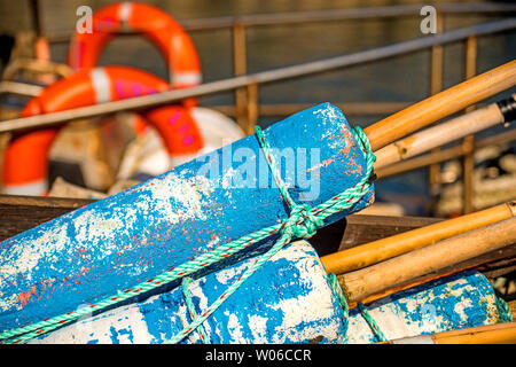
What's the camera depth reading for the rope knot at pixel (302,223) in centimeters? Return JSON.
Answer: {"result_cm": 90.8}
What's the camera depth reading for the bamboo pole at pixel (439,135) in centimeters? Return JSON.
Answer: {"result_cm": 97.0}
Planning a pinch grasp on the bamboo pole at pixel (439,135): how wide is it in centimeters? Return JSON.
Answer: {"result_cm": 2.7}
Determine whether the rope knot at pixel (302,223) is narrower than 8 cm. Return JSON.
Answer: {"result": true}
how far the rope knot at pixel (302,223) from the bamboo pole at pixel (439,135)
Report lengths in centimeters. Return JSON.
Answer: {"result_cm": 22.1}
